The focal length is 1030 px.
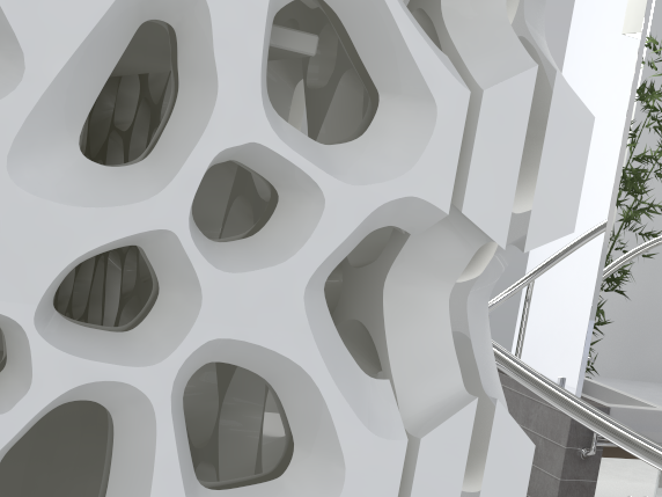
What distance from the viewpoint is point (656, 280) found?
1253 centimetres

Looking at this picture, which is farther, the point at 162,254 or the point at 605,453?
the point at 605,453

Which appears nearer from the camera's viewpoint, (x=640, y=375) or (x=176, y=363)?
(x=176, y=363)

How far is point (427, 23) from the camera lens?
995 mm

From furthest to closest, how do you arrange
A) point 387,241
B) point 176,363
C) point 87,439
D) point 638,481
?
1. point 638,481
2. point 87,439
3. point 387,241
4. point 176,363

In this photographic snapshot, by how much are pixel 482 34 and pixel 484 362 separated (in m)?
0.30

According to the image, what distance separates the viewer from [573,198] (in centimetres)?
91

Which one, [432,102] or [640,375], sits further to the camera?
[640,375]

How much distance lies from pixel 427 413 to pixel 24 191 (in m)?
0.40

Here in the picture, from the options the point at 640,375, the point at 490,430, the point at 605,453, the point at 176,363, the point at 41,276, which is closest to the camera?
the point at 41,276

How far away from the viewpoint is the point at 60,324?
0.78m

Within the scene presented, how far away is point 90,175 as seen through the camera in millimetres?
770

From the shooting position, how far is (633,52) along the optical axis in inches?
166

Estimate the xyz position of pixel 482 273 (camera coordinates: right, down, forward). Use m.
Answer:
(0.14, 0.02, 0.95)

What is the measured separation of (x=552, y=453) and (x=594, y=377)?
8.32 meters

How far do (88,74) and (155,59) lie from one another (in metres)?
0.54

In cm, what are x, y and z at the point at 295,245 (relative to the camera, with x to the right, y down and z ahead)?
(-3, 0, 81)

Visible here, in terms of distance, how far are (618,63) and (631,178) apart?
164 inches

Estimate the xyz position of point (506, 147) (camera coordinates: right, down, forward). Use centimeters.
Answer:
(15, -9, 87)

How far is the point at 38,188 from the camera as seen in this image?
73 cm

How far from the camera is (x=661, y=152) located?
8.42 meters

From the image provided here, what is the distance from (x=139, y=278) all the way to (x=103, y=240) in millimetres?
1048

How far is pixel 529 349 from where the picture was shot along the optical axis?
460 cm
